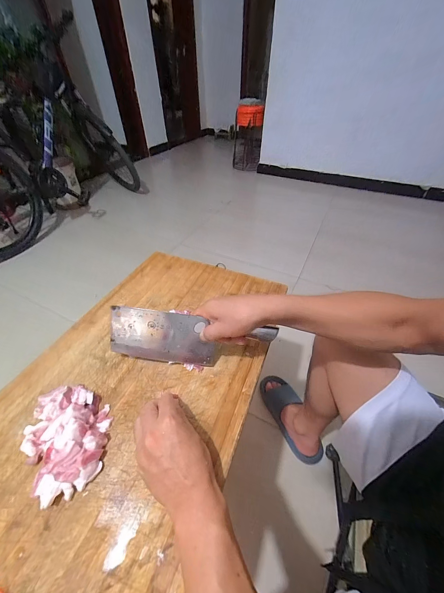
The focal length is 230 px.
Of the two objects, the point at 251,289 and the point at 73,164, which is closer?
the point at 251,289

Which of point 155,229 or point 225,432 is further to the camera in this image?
point 155,229

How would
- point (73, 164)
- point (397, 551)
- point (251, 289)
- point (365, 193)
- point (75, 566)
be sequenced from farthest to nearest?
point (365, 193), point (73, 164), point (251, 289), point (397, 551), point (75, 566)

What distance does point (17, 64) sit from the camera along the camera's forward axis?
1.498 metres

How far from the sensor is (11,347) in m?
1.120

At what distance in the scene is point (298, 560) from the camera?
1.836 feet

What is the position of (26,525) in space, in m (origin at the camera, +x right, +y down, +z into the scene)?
(-0.231, 0.270, 0.277)

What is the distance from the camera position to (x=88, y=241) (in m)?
1.956

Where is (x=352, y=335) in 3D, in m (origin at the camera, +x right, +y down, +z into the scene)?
(0.191, 0.057, 0.343)

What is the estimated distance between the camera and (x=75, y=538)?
0.885 feet

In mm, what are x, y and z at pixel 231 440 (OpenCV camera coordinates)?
(14, 210, 343)

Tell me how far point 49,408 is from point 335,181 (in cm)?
273.4

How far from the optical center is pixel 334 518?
2.025 ft

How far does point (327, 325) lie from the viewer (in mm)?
346

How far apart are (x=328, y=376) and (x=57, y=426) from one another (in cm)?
48.5

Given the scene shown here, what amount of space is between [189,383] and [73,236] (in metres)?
1.956

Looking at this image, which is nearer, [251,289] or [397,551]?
[397,551]

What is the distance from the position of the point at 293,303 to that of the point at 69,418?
0.356 m

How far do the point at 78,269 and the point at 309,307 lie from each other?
2.046 meters

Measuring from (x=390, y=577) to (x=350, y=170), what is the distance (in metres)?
2.535

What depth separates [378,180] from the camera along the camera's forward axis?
2.144 m

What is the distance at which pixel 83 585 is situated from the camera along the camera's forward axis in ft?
0.805

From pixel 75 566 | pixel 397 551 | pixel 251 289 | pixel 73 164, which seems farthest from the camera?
pixel 73 164
